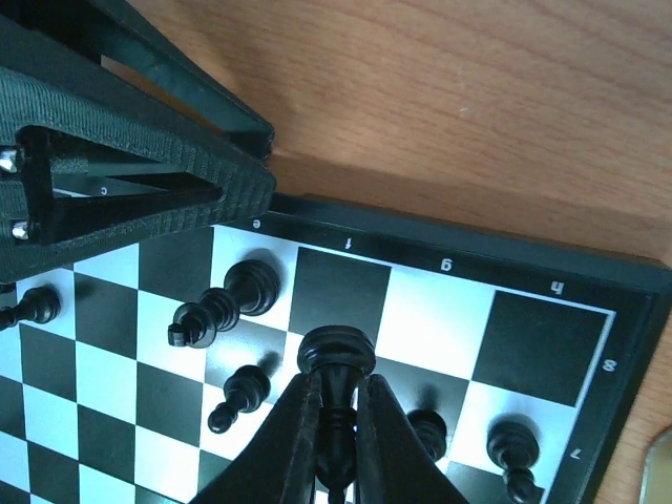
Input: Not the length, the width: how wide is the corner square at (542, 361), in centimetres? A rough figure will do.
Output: Something like 3 cm.
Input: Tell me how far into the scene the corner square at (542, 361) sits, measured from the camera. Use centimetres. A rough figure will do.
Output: About 12 cm.
